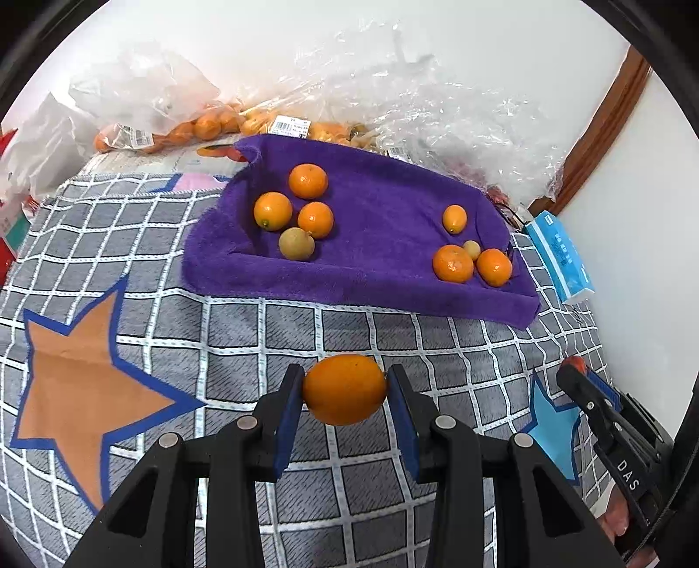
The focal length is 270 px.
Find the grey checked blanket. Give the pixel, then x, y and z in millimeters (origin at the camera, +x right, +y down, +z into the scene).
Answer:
[244,323], at (-71, 14, 179)

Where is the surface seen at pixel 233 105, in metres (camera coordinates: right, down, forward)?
(-0.172, -0.306, 0.306)

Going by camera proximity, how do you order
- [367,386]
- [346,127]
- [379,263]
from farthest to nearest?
[346,127]
[379,263]
[367,386]

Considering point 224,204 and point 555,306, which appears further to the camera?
point 555,306

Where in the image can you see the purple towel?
(383, 279)

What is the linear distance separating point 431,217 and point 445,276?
0.350ft

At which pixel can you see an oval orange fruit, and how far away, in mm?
(346, 388), 99 mm

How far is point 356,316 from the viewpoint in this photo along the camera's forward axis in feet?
0.70

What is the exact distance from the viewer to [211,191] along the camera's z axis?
0.773ft

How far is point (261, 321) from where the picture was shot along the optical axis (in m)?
0.18

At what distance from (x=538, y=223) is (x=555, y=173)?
158 millimetres

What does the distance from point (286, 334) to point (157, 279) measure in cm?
11.3

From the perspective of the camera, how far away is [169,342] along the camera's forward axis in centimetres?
14.9

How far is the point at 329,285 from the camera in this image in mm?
193

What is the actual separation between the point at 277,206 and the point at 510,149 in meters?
0.34

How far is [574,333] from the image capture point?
29.3 cm

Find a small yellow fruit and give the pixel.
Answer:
(471, 249)

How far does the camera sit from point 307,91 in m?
0.28

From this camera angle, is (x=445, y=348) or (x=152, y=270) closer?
(x=152, y=270)

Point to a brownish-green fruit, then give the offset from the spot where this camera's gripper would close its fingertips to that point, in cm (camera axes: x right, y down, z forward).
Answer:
[295, 244], offset (-3.8, -8.1, 7.2)

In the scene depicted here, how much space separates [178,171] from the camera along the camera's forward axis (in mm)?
243

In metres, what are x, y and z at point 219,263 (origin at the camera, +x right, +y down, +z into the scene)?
(-0.082, -0.026, 0.162)
